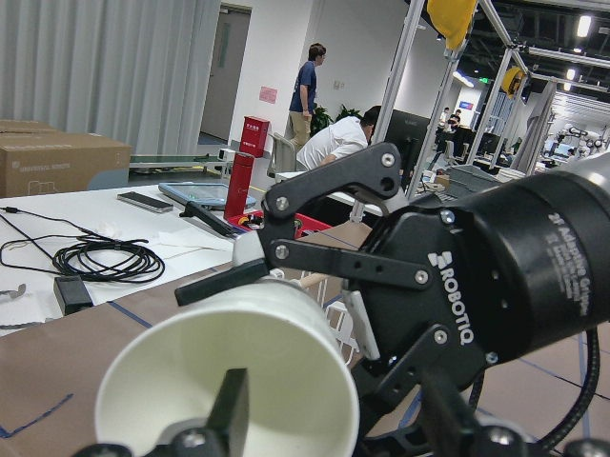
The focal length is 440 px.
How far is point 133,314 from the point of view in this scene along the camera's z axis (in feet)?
2.301

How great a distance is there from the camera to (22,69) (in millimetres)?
3189

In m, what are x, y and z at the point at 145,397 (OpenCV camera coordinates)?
(-0.064, 0.066, 0.175)

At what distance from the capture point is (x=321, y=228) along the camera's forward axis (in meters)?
1.504

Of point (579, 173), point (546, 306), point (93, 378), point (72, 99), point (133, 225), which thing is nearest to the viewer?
point (546, 306)

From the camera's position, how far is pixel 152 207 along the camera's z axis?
137.7 centimetres

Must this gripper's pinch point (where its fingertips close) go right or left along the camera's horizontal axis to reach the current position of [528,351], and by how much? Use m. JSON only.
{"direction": "right", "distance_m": 0.077}

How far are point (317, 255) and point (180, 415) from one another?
91 millimetres

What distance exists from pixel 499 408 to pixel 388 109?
0.940 metres

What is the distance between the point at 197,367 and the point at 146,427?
40mm

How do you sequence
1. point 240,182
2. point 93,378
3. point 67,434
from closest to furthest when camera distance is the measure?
point 67,434
point 93,378
point 240,182

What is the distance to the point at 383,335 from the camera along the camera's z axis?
18.5 centimetres

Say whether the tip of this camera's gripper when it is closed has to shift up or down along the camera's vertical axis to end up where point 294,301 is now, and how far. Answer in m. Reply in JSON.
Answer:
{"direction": "up", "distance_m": 0.028}

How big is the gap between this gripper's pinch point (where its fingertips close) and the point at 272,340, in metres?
0.048

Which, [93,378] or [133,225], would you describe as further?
[133,225]

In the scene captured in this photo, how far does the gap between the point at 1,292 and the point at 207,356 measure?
2.542ft

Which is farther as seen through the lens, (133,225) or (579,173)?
(133,225)

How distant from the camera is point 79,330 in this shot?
0.631 metres

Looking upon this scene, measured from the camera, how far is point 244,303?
6.28 inches

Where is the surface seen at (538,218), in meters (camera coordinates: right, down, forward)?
(0.093, -0.005, 0.178)

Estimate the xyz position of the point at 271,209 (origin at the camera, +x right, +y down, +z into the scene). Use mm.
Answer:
(-15, -8, 177)

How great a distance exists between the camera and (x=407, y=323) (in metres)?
0.186

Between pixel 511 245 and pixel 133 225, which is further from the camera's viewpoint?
pixel 133 225

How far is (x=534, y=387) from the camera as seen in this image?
0.786 metres

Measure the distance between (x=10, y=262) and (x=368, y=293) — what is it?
95.5 cm

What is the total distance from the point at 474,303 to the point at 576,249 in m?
0.045

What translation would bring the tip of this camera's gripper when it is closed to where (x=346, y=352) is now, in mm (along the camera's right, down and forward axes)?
(53, 148, 581)
